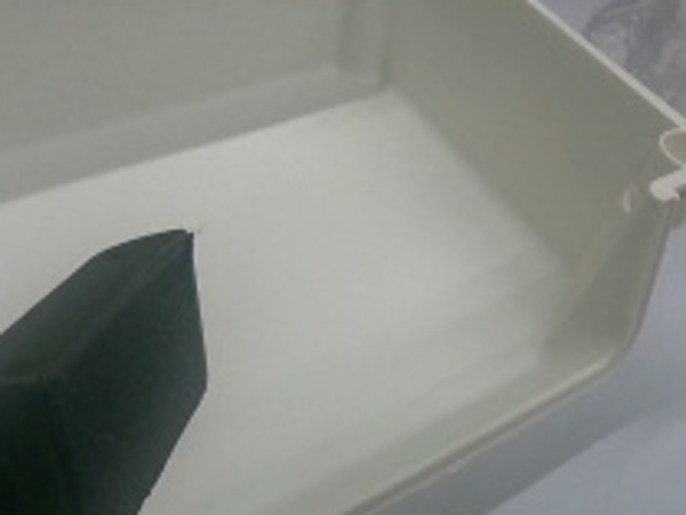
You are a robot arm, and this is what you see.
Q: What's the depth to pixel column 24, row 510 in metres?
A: The z-distance from the camera to pixel column 24, row 510 is 0.075 m.
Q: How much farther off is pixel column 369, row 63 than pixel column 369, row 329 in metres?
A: The range offset of pixel column 369, row 63 beyond pixel column 369, row 329 is 0.088 m.
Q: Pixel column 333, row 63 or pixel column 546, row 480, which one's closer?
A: Looking at pixel column 546, row 480 and pixel column 333, row 63, what sits nearer the lens is pixel column 546, row 480.
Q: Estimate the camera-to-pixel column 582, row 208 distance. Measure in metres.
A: Pixel column 582, row 208 has a depth from the camera of 0.247 m.
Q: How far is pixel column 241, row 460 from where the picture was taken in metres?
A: In camera coordinates, pixel column 241, row 460 has a depth of 0.218 m.
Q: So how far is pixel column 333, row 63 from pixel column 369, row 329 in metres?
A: distance from pixel column 333, row 63 to pixel column 369, row 329 is roughly 0.149 m
